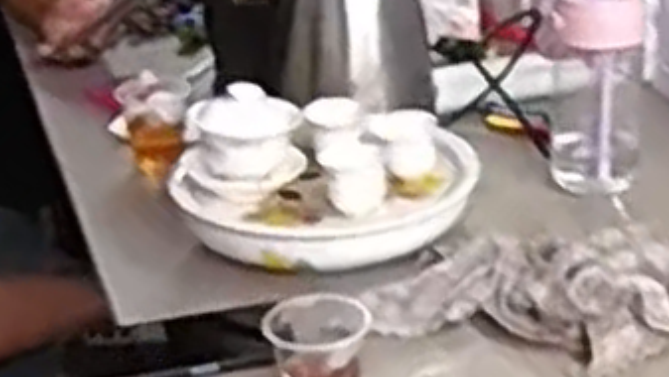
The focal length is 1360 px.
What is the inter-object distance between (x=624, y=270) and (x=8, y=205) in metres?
0.897

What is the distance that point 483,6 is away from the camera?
1.572m

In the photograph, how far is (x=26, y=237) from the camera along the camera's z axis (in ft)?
5.322

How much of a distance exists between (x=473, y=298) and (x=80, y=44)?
67.3 cm

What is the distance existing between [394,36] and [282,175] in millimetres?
220

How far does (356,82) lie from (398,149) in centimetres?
14.8

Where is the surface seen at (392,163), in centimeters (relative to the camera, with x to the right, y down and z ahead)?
(4.7, -2.0, 111.4)

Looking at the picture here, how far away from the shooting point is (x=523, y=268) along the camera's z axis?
3.295 ft

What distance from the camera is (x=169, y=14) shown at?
1.656 meters

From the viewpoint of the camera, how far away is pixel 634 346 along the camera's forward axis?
92.6cm

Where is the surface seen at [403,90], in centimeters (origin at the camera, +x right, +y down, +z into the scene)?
(6.5, -9.3, 128.6)

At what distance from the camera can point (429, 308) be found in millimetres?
1001

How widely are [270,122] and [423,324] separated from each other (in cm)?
21.8

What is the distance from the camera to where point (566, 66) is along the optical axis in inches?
51.21

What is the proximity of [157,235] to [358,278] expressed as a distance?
204mm

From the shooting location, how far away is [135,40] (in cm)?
158.5

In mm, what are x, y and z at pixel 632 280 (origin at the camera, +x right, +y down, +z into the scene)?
(209, 65, 943)

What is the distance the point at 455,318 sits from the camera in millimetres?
986
